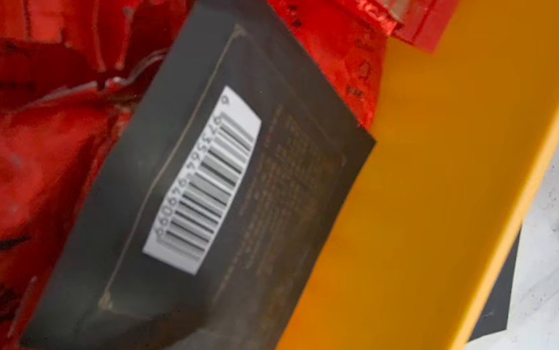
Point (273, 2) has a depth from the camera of 0.114 metres.
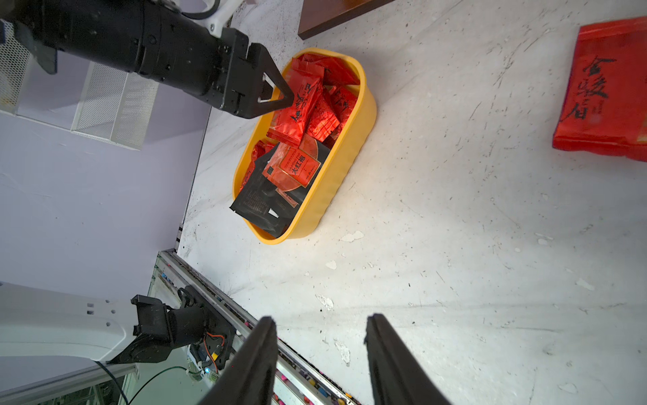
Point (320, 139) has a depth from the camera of 0.304 metres.
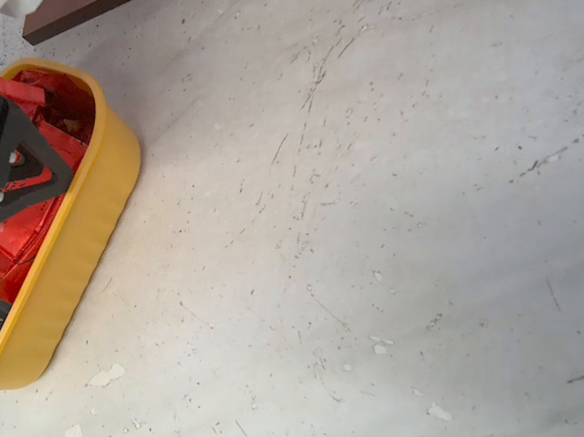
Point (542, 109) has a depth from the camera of 0.261 metres.
